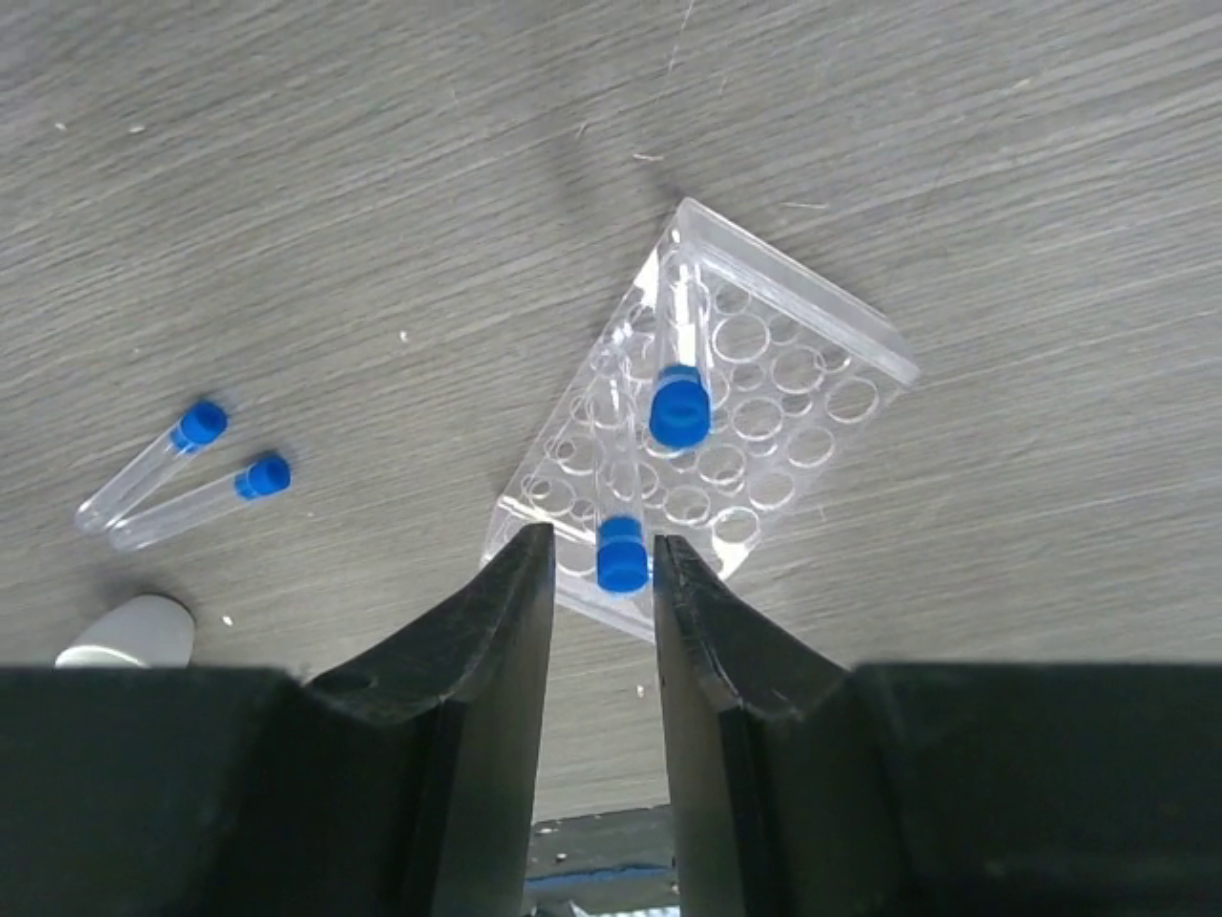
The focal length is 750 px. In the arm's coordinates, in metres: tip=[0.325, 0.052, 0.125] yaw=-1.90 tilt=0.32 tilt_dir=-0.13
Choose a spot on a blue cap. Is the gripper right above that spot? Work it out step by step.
Blue cap: at (680, 411)
Where the gripper would land: (626, 338)
Error right in the picture: about 0.015 m
Error up in the picture: about 0.020 m (measured in the arm's xy plane; from this camera angle, the point appears below the landing spot)
Picture right, in the arm's axes = (cos(yaw), sin(yaw)) = (cos(-1.90), sin(-1.90)) = (-0.323, -0.946)
Picture up, in the arm's axes = (-sin(yaw), cos(yaw)) = (0.946, -0.323)
Move = error right * picture right + error up * picture up = 0.015 * (-0.323, -0.946) + 0.020 * (0.946, -0.323) = (0.014, -0.021) m
Target = tip + move = (0.325, 0.052) + (0.014, -0.021) = (0.339, 0.031) m
Distance to move = sqrt(0.014^2 + (-0.021)^2) = 0.025 m
Lined up (within 0.02 m)? 0.025 >= 0.02, so no
